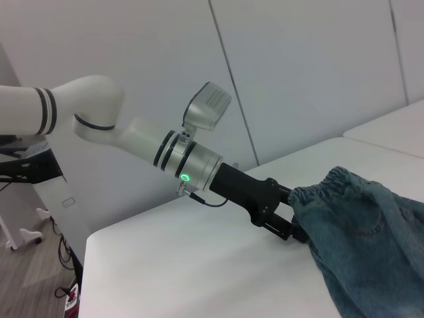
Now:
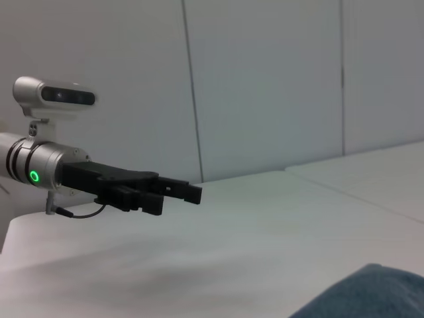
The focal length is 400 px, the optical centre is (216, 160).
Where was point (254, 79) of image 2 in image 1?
[293, 48]
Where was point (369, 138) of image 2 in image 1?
out of view
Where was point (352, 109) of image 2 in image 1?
[408, 53]
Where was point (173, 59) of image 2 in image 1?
[205, 49]
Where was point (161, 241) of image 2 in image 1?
[225, 242]
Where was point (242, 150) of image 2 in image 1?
[293, 124]
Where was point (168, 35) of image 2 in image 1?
[194, 26]
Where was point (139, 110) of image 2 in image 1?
[181, 108]
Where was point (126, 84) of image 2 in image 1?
[164, 86]
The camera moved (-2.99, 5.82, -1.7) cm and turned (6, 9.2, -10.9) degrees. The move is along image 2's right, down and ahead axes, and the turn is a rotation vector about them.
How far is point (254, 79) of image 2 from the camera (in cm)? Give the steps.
Same point in image 1: (293, 48)
Lens distortion: small
Corrected for the turn = (293, 48) rotated by (-6, -9.2, 10.9) degrees = (242, 104)
Parallax in y = 104 - 79 = 25 px
Pixels from centre = 104 - 160 = -56 px
Depth = (focal length * move down - pixels from centre * move ahead) / parallax = (400 * 5.82 - (-56) * (-1.7)) / 25 = (2328 - 95.2) / 25 = 2232.8 / 25 = 89.3 cm
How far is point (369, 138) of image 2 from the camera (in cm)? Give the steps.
Same point in image 1: out of view, so can't triangulate
Depth ~ 105.0 cm
